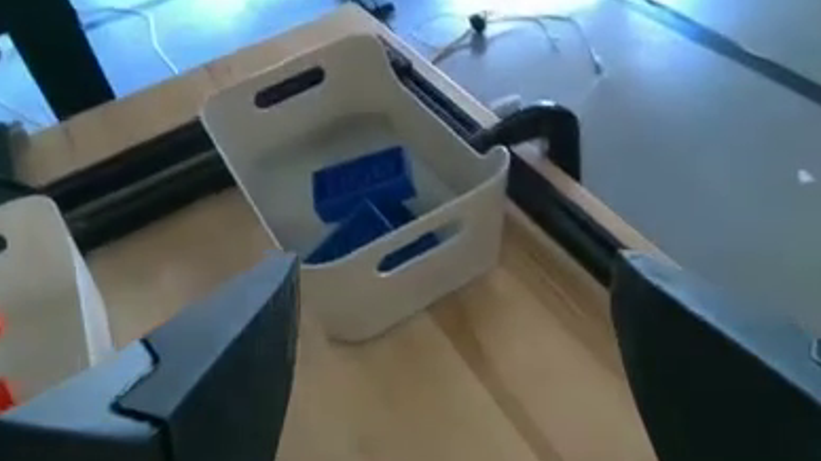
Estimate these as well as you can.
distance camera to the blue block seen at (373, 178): 436 millimeters
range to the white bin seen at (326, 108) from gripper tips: 418 millimeters
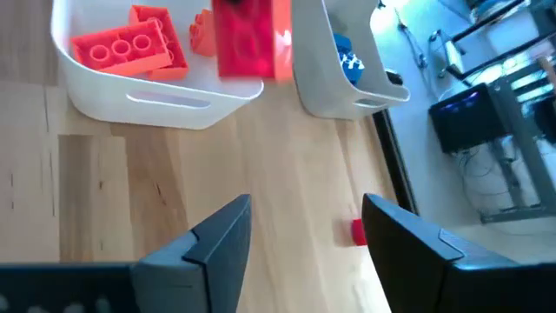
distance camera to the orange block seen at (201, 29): 276 millimeters
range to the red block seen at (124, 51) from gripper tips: 201 millimeters
